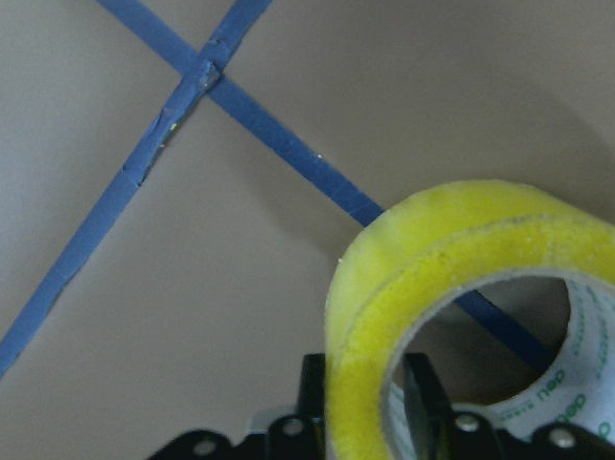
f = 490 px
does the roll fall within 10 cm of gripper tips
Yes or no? yes
